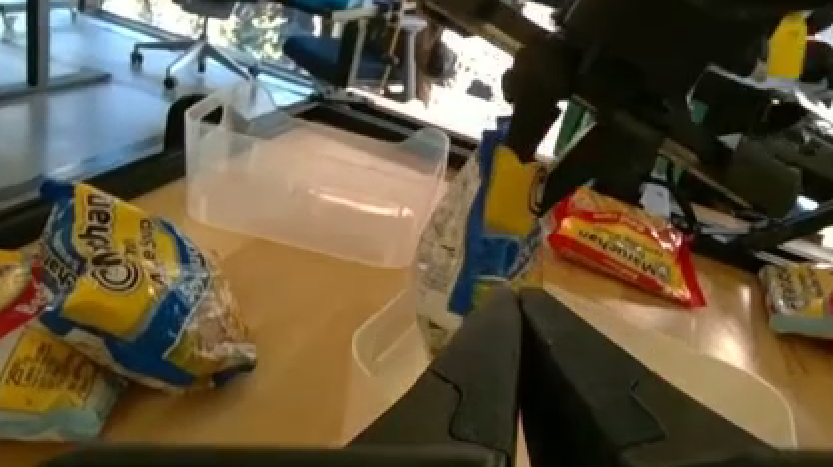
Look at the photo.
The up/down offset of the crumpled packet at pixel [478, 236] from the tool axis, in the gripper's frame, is 2 inches down.
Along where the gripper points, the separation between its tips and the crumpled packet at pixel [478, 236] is 6 inches.
